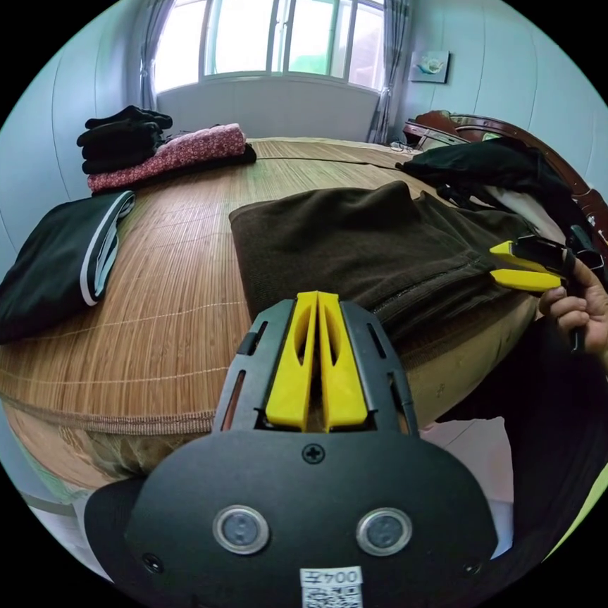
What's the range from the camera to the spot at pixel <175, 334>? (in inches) 6.1 in.
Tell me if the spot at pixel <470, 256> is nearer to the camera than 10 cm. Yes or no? No.
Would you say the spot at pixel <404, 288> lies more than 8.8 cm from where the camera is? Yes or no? Yes.
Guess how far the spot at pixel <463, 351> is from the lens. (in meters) 0.164 m.
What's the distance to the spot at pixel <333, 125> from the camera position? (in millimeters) 1576 mm.
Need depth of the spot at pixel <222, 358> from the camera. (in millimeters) 146 mm.
